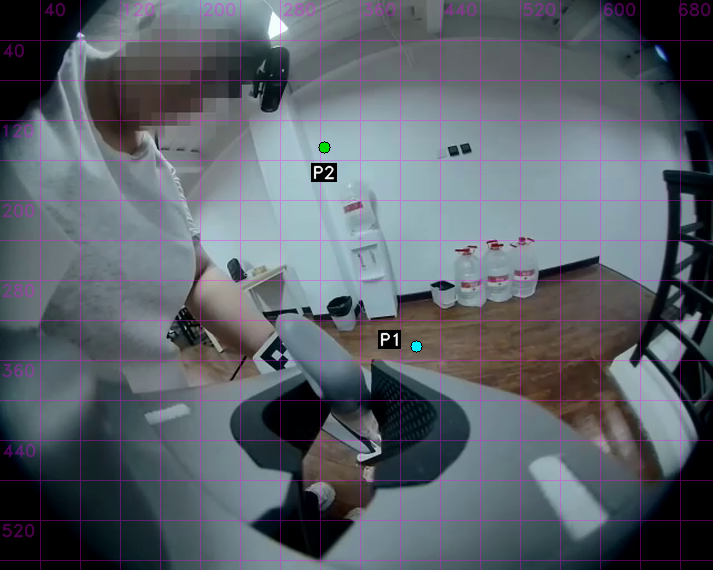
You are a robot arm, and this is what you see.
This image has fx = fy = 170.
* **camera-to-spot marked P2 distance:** 4.9 ft.
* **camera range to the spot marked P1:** 3.8 ft.
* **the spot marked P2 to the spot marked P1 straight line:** 6.7 ft.
